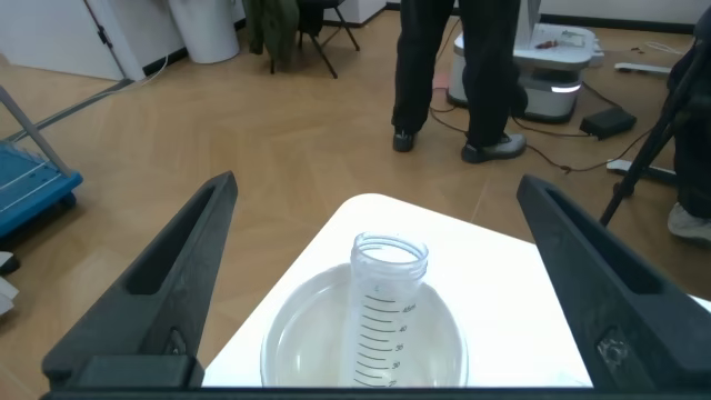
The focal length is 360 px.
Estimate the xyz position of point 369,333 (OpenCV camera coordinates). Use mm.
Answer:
(8, 53, 142)

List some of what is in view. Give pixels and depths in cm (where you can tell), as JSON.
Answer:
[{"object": "blue-and-white paper cup", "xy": [291, 322], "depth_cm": 14.1}, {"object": "clear graduated test tube", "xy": [388, 300]}]

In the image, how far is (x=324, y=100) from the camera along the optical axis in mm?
1929

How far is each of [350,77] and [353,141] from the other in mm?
661

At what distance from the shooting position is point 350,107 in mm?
1857

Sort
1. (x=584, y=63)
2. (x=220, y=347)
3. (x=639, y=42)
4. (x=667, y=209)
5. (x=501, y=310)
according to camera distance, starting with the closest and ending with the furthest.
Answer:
(x=501, y=310) → (x=220, y=347) → (x=667, y=209) → (x=584, y=63) → (x=639, y=42)

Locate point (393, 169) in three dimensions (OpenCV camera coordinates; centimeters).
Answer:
(18.2, -11.9, 146.3)

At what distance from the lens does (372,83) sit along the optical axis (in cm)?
202.5

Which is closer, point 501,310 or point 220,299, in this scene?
point 501,310

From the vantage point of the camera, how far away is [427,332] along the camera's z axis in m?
0.137

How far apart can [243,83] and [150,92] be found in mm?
585

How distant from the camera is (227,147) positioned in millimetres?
1687

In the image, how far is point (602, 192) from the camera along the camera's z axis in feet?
4.206

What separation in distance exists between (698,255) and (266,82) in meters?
2.076

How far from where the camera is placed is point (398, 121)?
146.1 cm

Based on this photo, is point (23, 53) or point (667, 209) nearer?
point (667, 209)

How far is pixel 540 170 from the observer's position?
4.555ft

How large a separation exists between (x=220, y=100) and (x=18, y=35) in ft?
5.685
